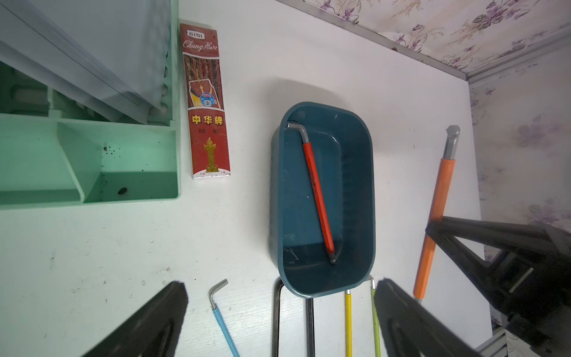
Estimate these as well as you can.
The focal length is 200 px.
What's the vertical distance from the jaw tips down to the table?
Approx. 205 millimetres.
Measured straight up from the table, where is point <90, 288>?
Approx. 0 millimetres.
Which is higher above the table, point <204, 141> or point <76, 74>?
Point <76, 74>.
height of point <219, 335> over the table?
Approx. 0 millimetres.
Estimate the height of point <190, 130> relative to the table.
Approx. 17 millimetres.
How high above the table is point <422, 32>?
Approx. 24 millimetres.
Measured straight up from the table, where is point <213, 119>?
Approx. 18 millimetres.
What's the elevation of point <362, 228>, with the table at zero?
Approx. 46 millimetres.
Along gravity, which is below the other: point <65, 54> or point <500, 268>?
Point <65, 54>.
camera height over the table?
Approx. 296 millimetres.
